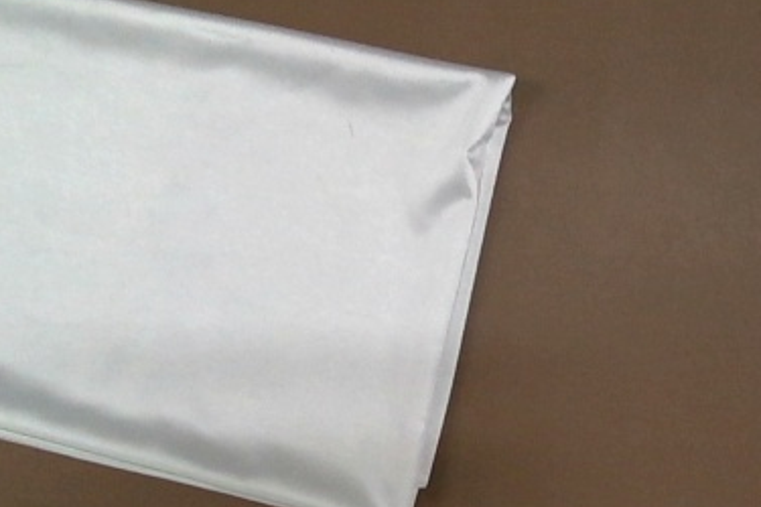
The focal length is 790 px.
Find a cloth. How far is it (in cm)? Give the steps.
Position in the image: (132, 236)
Endpoints: (79, 457), (168, 9)
Size in the image = √((168 - 79)² + (457 - 9)²) = 457 px
Real size ≈ 34.4 cm
Distance = focal length × real size / size in the image = 790 × 34.4 / 457 = 59.5 cm
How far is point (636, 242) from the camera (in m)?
0.566
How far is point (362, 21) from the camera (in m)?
0.575
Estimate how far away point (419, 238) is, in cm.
57.2
